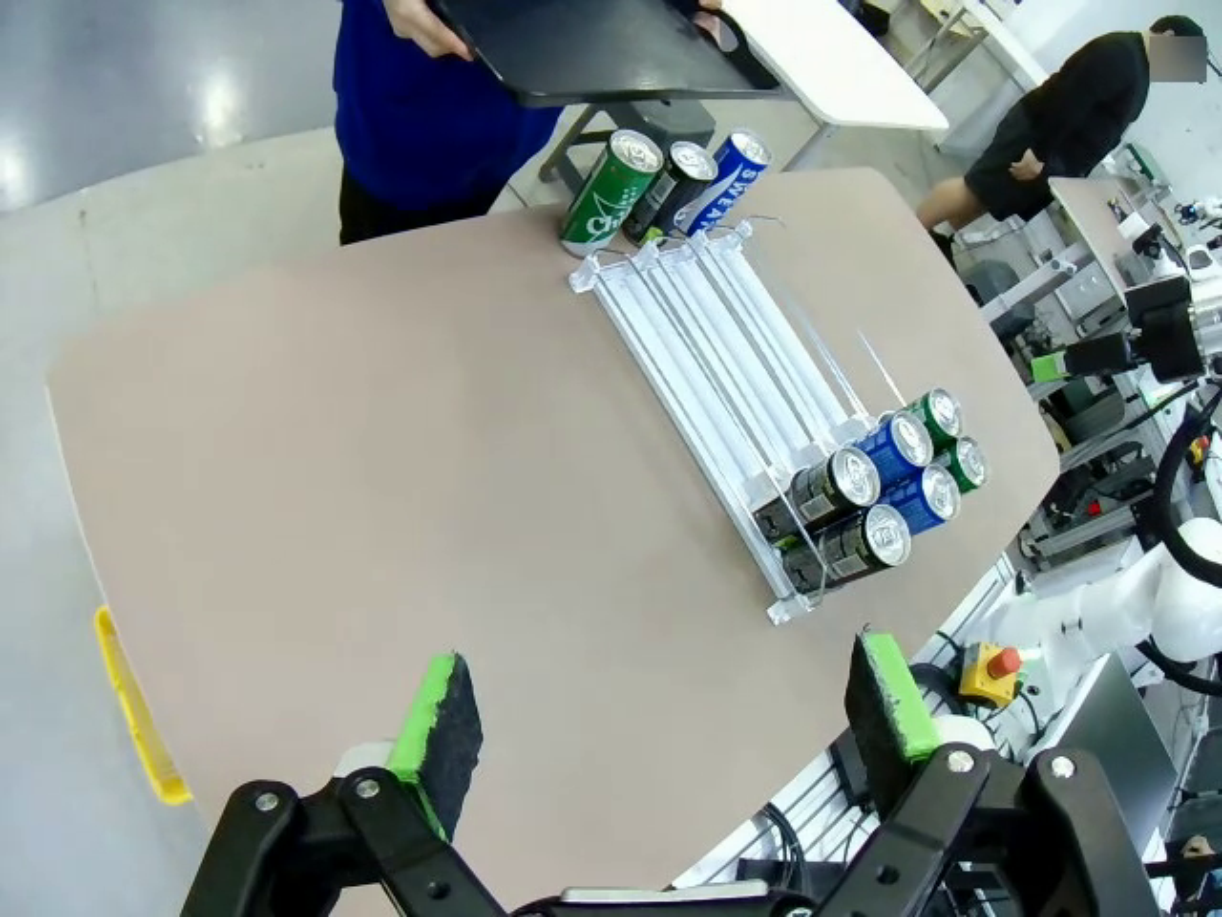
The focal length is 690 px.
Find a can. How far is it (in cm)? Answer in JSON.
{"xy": [631, 161], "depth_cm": 56.0}
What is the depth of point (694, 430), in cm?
63.6
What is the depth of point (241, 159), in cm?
154.0
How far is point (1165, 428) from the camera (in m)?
1.71
